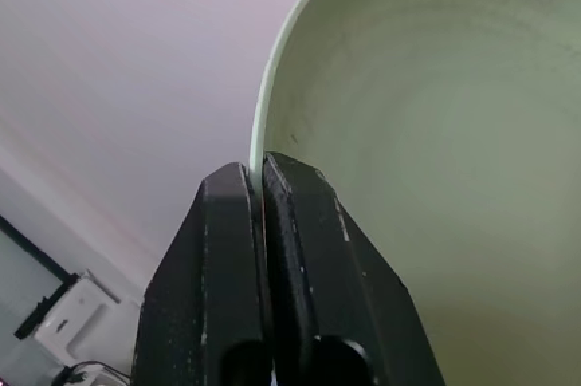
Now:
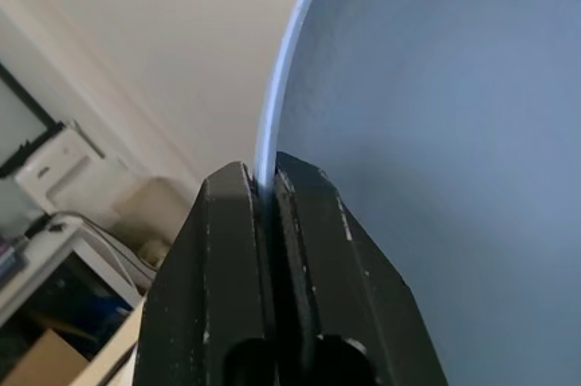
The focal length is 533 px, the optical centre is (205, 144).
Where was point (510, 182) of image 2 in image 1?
hidden
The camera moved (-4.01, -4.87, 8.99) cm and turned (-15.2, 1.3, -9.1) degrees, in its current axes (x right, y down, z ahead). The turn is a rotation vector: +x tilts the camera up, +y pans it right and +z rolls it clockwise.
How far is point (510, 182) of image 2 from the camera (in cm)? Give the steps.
Same point in image 1: hidden, so can't triangulate
Estimated depth ≈ 13.9 cm
